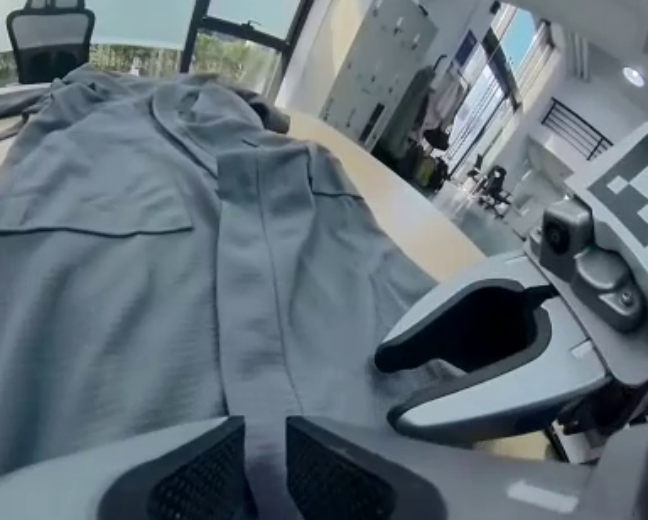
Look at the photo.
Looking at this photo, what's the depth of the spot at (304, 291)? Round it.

~19 cm

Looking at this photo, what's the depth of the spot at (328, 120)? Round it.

~206 cm

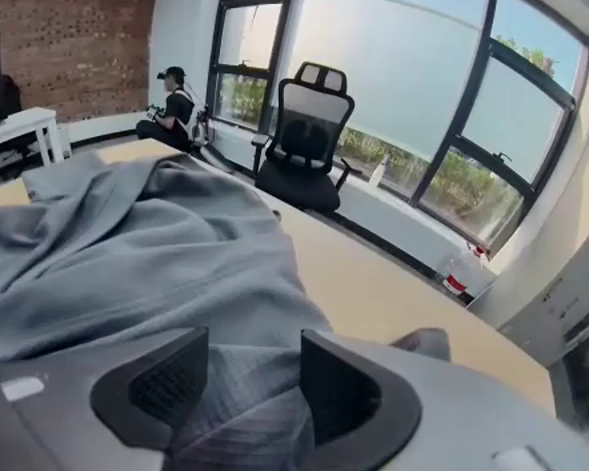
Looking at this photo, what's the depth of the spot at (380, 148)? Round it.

~167 cm

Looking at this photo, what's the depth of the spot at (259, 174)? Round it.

~115 cm

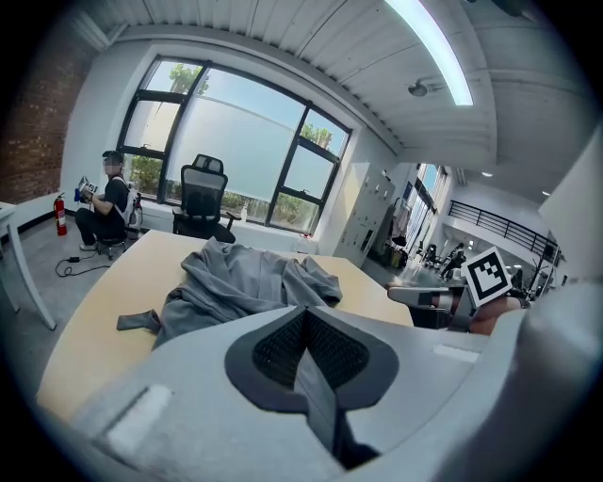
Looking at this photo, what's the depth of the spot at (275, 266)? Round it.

~45 cm

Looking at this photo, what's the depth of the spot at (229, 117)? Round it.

~147 cm

